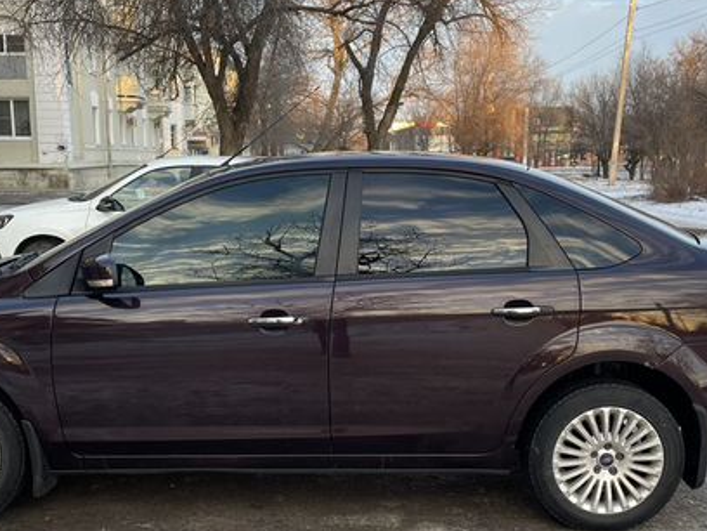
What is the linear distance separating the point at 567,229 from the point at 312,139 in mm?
60068

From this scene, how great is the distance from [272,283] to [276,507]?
1169mm

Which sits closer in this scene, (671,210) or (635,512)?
(635,512)

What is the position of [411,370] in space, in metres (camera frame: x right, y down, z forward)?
(0.26, 0.47, 4.11)

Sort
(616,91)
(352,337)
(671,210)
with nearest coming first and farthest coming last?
(352,337), (671,210), (616,91)

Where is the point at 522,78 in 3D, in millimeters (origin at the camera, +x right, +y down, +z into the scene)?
(10177, -11185, 57224)

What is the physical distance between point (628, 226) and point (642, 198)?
35.7 meters

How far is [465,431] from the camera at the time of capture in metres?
4.16

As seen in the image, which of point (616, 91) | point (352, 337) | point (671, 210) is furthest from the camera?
point (616, 91)

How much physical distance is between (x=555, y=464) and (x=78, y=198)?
29.2 ft

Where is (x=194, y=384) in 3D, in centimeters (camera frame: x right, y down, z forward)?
(-71, 53, 411)

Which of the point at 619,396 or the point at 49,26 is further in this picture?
the point at 49,26

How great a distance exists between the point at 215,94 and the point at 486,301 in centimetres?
1901

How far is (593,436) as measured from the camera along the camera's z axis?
4.17m

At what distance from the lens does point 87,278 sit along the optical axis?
411cm

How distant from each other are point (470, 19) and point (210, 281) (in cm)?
2454

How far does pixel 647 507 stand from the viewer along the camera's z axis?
4219mm

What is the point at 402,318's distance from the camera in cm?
411

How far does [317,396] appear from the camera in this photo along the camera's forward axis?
412cm

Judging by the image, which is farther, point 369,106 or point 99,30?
point 369,106

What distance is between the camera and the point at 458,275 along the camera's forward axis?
4.20 meters

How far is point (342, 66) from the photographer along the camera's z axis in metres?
35.8

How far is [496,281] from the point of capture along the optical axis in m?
4.17
